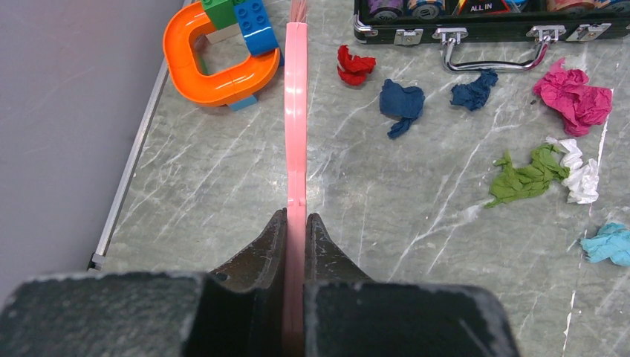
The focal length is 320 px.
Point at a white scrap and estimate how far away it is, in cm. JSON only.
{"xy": [582, 180], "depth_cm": 31.4}
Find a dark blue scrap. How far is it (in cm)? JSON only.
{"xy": [471, 94], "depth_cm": 34.3}
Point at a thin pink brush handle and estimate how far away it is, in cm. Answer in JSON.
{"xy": [296, 50], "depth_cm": 11.9}
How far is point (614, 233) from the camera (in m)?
0.303
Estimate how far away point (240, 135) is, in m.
0.384
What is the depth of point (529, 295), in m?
0.323
